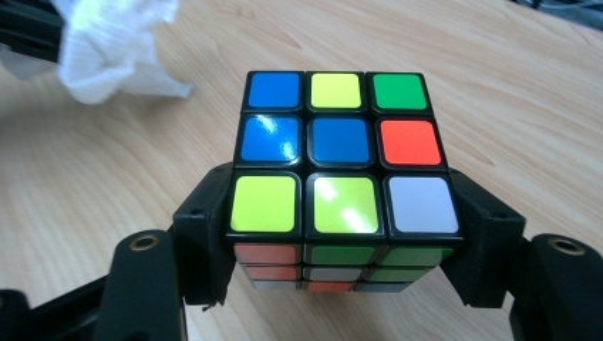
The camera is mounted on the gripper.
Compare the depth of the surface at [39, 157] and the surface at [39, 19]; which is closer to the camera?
surface at [39, 19]
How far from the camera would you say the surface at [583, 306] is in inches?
1.8
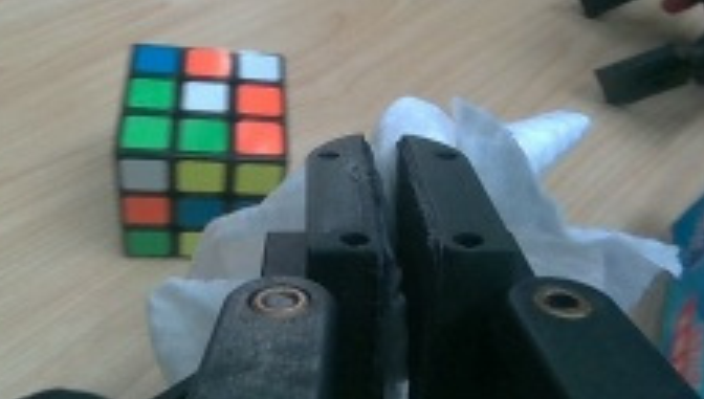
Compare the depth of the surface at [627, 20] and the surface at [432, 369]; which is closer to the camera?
surface at [432, 369]
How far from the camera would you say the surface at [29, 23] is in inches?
12.7
